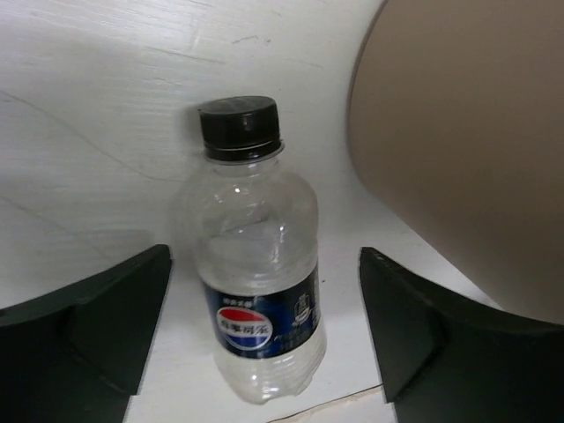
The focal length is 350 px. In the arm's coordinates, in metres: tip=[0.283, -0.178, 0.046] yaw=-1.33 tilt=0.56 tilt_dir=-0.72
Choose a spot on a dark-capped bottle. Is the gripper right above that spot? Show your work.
Dark-capped bottle: pixel (260, 264)
Where the gripper would land: (262, 253)
Error right in the picture: about -0.008 m
Error up in the picture: about 0.009 m (measured parallel to the ground, though from here the point appears below the landing spot)
Picture right, in the arm's axes = (cos(yaw), sin(yaw)) = (cos(-1.33), sin(-1.33)) = (0.238, -0.971)
Picture up, in the arm's axes = (-sin(yaw), cos(yaw)) = (0.971, 0.238)
Move = error right * picture right + error up * picture up = -0.008 * (0.238, -0.971) + 0.009 * (0.971, 0.238) = (0.007, 0.010) m
New position = tip + move = (0.283, -0.178) + (0.007, 0.010) = (0.290, -0.168) m
Distance to move = sqrt(0.007^2 + 0.010^2) = 0.012 m
Lined up (within 0.02 m)? 0.012 < 0.02, so yes
